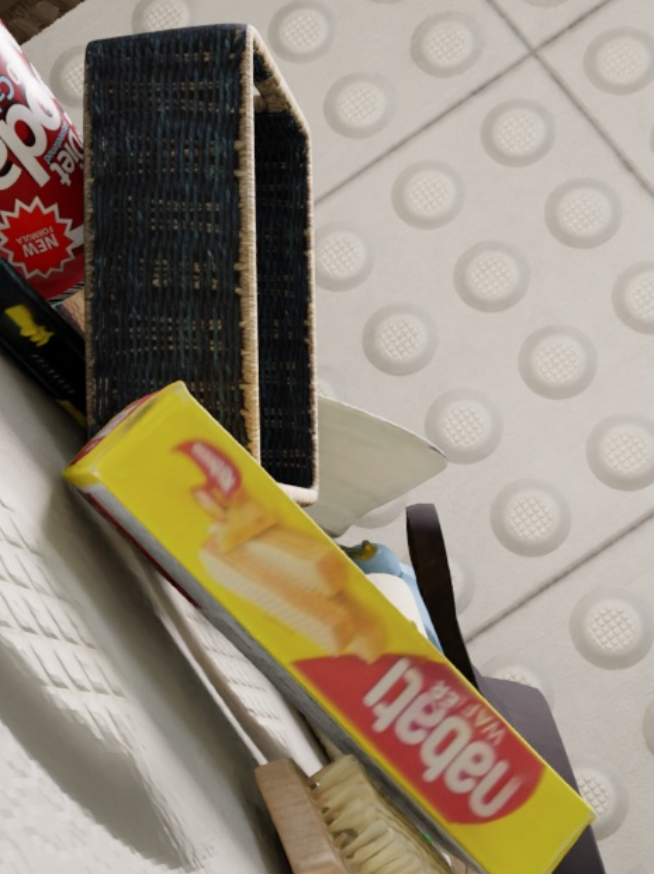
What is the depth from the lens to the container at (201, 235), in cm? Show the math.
Opposite edges: (253, 28), (265, 469)
Physical size parallel to the image plane ≈ 19.2 cm
Size in the image = √((265 − 253)² + (469 − 28)²) = 441 px
Focal length ≈ 1290 px
Distance = focal length × physical size ÷ size in the image = 1290 × 19.2 ÷ 441 = 56.2 cm
